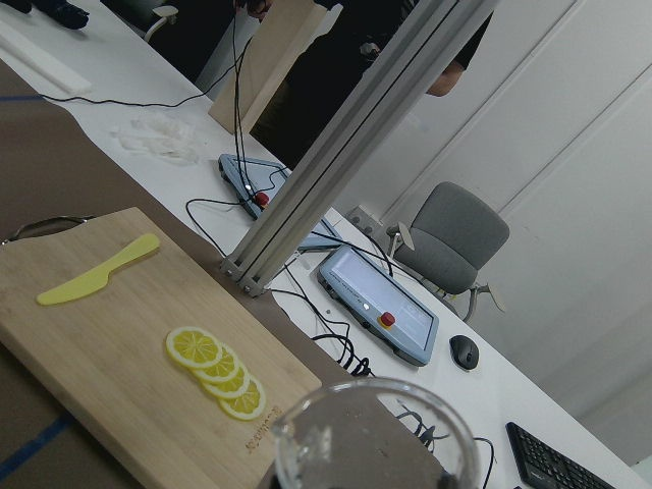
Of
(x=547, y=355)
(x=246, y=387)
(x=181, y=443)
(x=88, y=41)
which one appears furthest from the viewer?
(x=547, y=355)

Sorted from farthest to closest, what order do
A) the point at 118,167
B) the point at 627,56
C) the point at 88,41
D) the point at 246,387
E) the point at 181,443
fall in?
the point at 627,56, the point at 88,41, the point at 118,167, the point at 246,387, the point at 181,443

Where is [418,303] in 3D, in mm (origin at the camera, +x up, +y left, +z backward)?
(-144, -218, -1129)

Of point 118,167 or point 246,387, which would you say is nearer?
point 246,387

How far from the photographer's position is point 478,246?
212.6 centimetres

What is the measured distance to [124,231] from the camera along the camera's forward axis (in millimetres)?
558

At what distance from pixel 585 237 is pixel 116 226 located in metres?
2.293

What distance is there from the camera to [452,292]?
215.7 cm

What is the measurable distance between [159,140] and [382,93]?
2.045 feet

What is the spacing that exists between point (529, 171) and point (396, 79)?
2001 mm

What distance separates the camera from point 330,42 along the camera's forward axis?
1.446m

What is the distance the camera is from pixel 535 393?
1252 millimetres

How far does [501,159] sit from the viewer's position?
2299mm

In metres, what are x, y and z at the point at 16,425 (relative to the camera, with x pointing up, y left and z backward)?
(-0.140, 0.238, -0.359)

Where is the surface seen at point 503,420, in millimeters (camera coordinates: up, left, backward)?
(-393, -391, -1043)

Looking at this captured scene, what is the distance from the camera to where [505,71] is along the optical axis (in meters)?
2.170

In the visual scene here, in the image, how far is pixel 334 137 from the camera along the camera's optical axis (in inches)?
21.00

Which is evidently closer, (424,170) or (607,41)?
(607,41)

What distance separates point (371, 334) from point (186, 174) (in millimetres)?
505

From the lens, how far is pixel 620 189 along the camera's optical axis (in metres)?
2.170

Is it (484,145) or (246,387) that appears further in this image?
(484,145)

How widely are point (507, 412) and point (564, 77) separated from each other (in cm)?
165.0

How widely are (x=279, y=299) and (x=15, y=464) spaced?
0.549 m
